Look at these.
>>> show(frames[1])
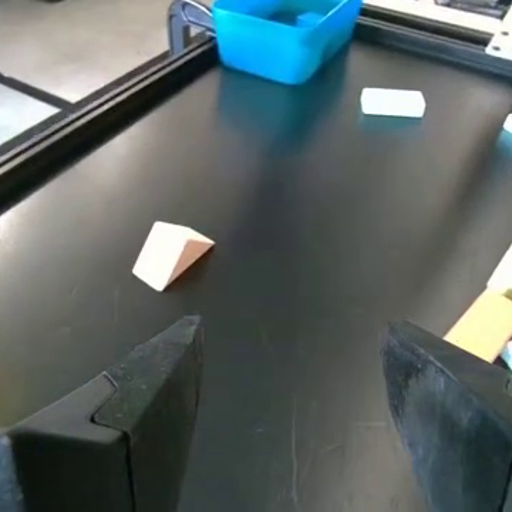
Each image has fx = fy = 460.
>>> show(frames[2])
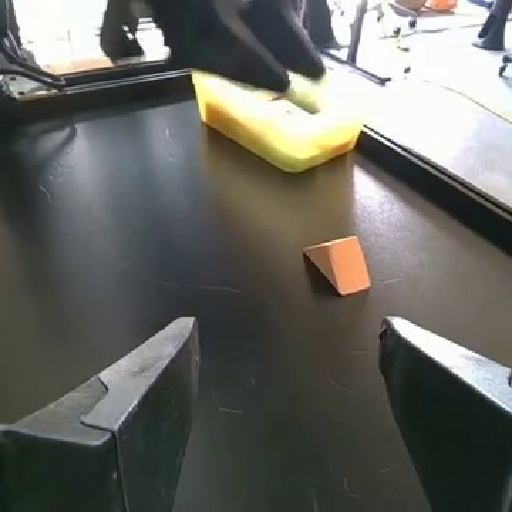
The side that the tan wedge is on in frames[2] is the right.
